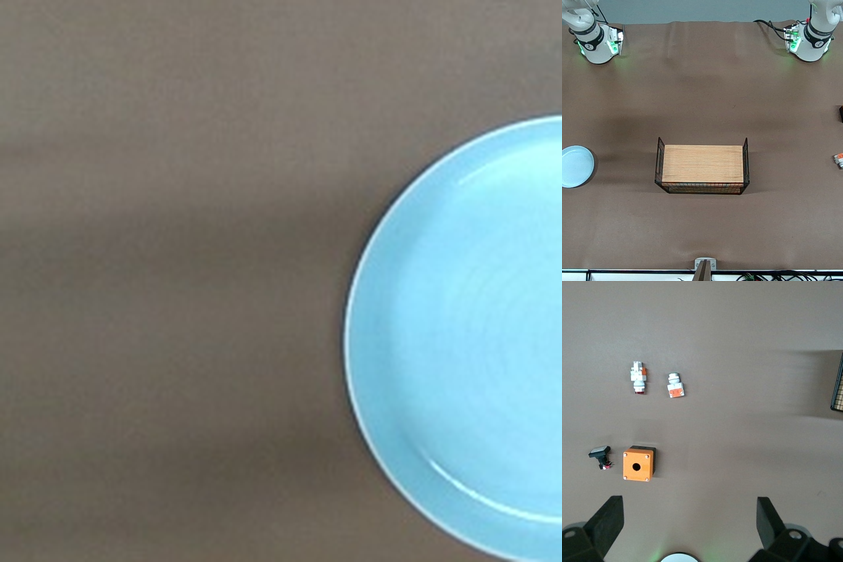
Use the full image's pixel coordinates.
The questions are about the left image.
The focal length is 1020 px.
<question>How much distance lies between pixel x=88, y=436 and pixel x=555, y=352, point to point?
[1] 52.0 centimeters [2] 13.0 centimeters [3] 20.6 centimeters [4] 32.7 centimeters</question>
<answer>[3] 20.6 centimeters</answer>
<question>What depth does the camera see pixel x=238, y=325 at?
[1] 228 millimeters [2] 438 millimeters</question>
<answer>[2] 438 millimeters</answer>
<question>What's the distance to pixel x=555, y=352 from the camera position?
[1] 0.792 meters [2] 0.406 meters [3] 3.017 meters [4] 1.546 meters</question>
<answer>[2] 0.406 meters</answer>
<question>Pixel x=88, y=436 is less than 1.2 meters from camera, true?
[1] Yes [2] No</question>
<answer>[1] Yes</answer>
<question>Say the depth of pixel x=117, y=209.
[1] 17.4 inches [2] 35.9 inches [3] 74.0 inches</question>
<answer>[1] 17.4 inches</answer>
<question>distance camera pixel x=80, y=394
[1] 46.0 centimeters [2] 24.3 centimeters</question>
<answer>[1] 46.0 centimeters</answer>
